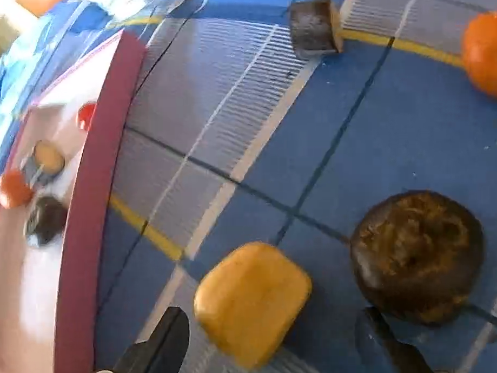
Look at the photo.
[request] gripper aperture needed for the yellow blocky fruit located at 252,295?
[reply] 3.4 centimetres
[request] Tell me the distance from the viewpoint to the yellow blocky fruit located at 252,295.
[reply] 10.9 centimetres
